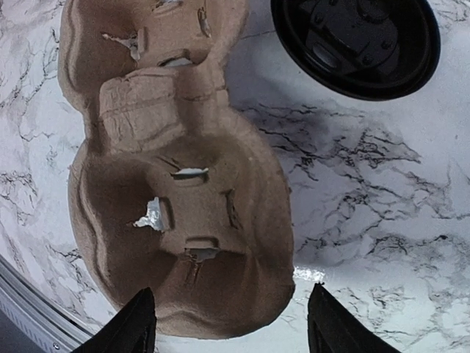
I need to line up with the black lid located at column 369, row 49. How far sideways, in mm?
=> 74 millimeters right or so.
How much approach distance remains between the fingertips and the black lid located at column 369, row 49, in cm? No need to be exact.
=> Still 7 centimeters.
